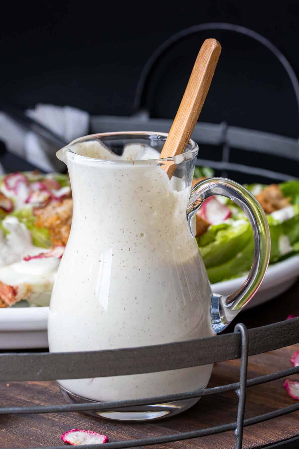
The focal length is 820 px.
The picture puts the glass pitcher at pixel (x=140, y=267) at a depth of 357 millimeters.
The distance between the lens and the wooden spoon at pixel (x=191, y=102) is 367 millimeters.
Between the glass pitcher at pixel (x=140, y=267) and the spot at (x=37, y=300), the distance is 128 millimeters.
